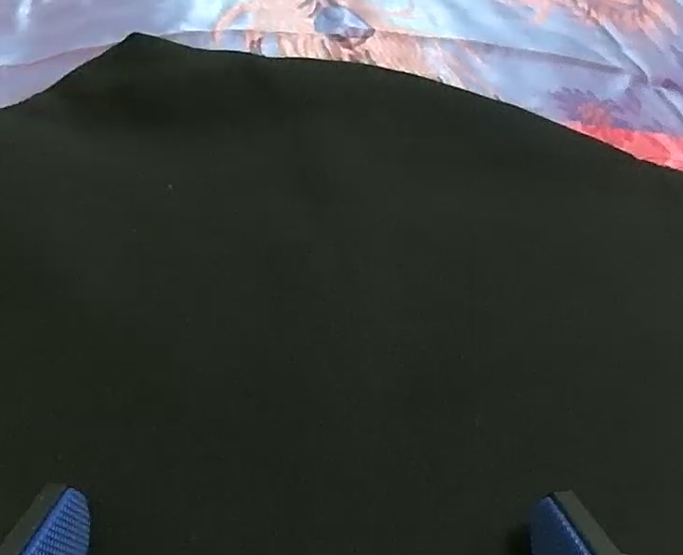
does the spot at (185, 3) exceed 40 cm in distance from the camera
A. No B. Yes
A
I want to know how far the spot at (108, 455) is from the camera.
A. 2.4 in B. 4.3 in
B
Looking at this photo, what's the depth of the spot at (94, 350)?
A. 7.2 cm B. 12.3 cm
B
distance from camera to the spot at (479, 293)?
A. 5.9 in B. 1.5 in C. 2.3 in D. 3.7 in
A
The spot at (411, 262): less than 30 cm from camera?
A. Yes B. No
A
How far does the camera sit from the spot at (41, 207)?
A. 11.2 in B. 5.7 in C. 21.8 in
B
